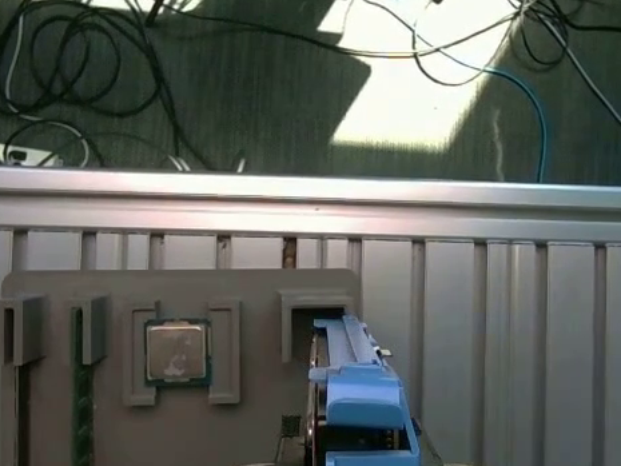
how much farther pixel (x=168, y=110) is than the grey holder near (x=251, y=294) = 33.6 inches
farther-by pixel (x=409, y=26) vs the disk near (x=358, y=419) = 42.4 inches
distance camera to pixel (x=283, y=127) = 46.4 inches
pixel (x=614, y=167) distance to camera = 48.1 inches
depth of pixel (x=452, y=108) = 47.4 inches
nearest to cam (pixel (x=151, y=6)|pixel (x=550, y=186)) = pixel (x=550, y=186)
